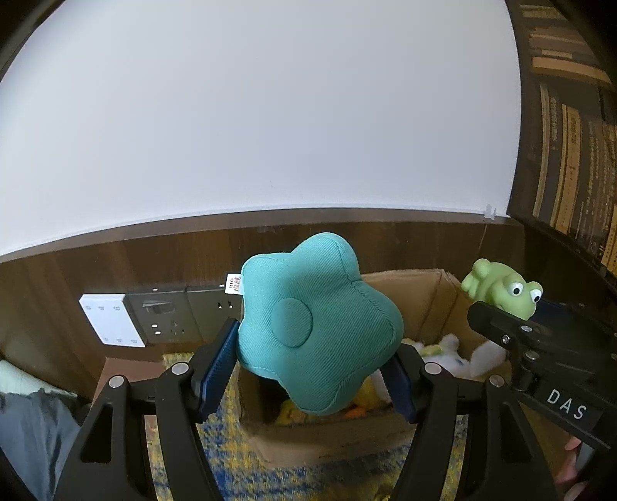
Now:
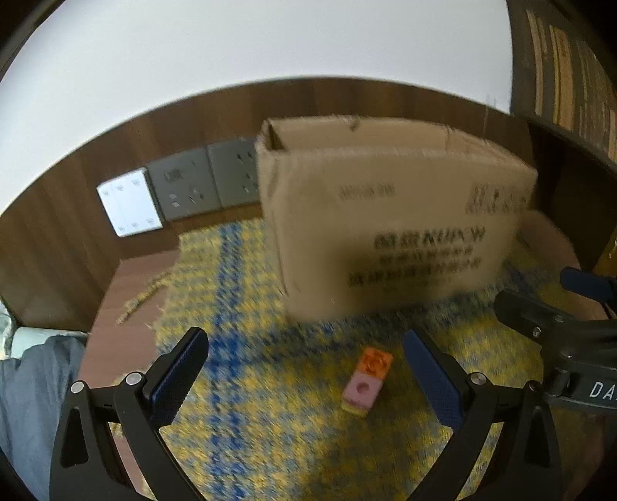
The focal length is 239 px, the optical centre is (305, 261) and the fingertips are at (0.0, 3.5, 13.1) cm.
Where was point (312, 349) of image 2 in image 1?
[288, 489]
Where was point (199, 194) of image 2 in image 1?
[180, 328]
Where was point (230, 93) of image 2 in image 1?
[208, 236]
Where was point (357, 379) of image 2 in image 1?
out of view
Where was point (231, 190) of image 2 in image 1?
[211, 330]
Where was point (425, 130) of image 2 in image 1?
[416, 278]
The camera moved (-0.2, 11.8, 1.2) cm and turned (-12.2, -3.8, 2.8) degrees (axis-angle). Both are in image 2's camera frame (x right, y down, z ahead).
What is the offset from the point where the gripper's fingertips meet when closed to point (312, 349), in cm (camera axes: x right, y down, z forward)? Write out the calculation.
Match in image 1: (288, 489)
Lens distortion: too large to triangulate
Depth by eye ≈ 18.9 cm
Right of the camera ≈ 0.6 cm
Down from the camera ≈ 7.4 cm
Offset = (right, down, depth) - fingertips = (0.6, 7.4, 18.9) - (0.0, 3.5, 13.1) = (0.6, 3.9, 5.8) cm
Between the fingers? no
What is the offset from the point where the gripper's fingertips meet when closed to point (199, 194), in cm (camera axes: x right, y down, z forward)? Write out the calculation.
Match in image 1: (180, 328)
Lens distortion: too large to triangulate
Depth by eye ≈ 27.3 cm
Right of the camera ≈ -13.5 cm
Down from the camera ≈ -8.5 cm
Offset = (right, down, depth) - fingertips = (-13.5, -8.5, 27.3) - (0.0, 3.5, 13.1) = (-13.5, -12.0, 14.2) cm
Between the fingers? no
